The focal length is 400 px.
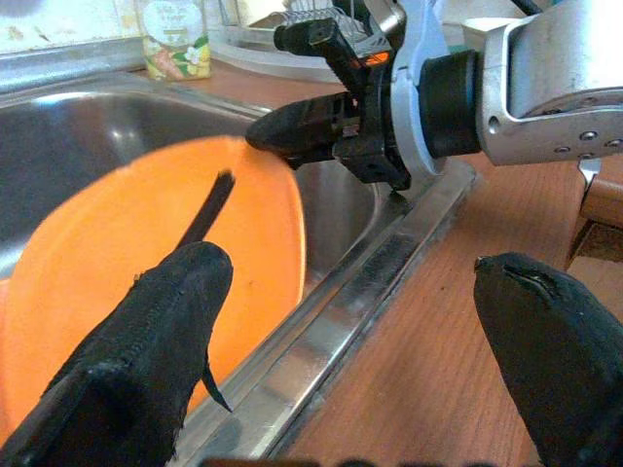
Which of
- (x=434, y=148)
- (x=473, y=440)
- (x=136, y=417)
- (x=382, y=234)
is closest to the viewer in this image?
(x=136, y=417)

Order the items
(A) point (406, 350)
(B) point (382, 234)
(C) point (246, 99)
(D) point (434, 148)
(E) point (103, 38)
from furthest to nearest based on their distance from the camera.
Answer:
(E) point (103, 38)
(C) point (246, 99)
(B) point (382, 234)
(D) point (434, 148)
(A) point (406, 350)

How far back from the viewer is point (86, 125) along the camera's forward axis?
409 millimetres

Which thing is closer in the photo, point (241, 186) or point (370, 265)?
point (370, 265)

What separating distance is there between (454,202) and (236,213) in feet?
0.448

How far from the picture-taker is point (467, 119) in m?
0.169

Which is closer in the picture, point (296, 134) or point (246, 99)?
point (296, 134)

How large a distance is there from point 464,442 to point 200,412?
0.088 meters

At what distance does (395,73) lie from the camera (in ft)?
0.557

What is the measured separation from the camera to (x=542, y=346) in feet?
0.241

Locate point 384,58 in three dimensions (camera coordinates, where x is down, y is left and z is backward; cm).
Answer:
(-8.4, -3.2, -18.3)

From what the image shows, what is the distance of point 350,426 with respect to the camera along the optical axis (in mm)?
131

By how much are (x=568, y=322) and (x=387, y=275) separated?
0.119 m

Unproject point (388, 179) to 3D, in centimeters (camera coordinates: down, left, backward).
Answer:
(-3.1, -3.9, -21.1)

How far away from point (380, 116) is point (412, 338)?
0.099m

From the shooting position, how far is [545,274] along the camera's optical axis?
79 mm

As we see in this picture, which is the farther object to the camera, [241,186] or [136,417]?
[241,186]

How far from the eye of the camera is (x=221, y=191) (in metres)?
0.261

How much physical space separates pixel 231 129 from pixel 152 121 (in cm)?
10.5

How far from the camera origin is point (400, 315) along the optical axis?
172mm

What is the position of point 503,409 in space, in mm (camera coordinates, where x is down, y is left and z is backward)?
(61, -67, -139)

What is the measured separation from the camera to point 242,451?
0.120m

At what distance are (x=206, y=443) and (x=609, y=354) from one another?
110 millimetres
